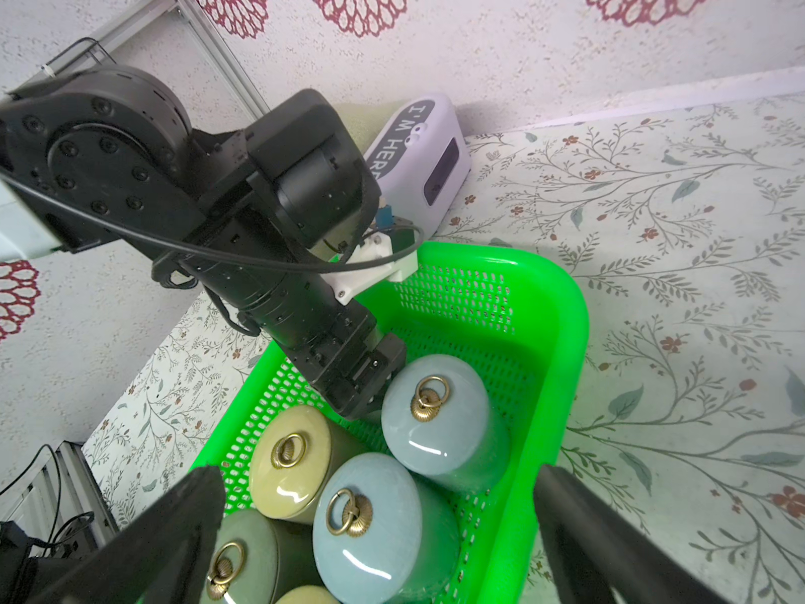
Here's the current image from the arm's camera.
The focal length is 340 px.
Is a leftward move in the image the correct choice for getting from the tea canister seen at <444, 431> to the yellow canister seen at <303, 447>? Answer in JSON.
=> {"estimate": "yes"}
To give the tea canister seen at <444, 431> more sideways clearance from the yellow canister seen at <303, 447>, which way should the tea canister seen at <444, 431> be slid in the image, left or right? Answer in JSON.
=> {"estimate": "right"}
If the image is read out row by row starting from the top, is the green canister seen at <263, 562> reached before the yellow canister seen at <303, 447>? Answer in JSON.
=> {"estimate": "no"}
